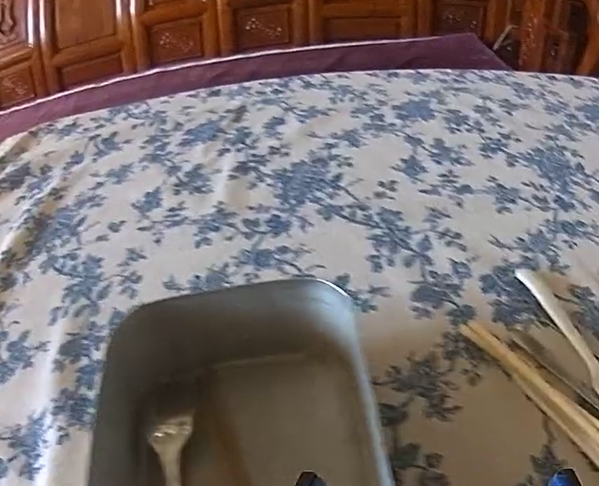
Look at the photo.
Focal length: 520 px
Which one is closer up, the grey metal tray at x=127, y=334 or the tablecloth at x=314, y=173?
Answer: The grey metal tray is closer to the camera.
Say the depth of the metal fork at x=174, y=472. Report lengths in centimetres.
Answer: Its depth is about 22.7 cm.
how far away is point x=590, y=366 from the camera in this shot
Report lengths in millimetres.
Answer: About 252 mm from the camera.
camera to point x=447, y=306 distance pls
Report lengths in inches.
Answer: Point x=447, y=306 sits about 12.1 in away.
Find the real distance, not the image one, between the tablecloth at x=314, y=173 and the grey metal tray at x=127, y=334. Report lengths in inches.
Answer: Straight line: 9.8 in.
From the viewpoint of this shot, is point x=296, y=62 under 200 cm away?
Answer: Yes
